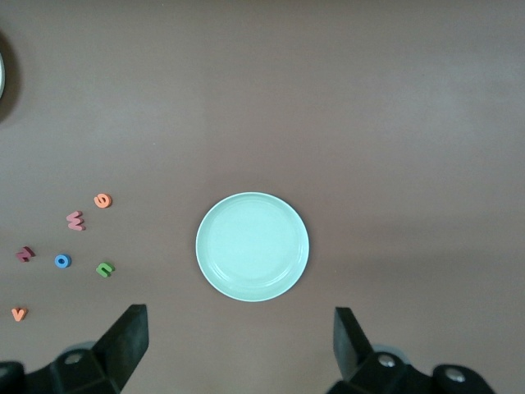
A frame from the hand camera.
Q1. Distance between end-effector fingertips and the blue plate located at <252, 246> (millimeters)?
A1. 415 millimeters

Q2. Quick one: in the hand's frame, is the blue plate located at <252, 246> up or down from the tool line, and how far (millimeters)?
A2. down by 76 millimeters

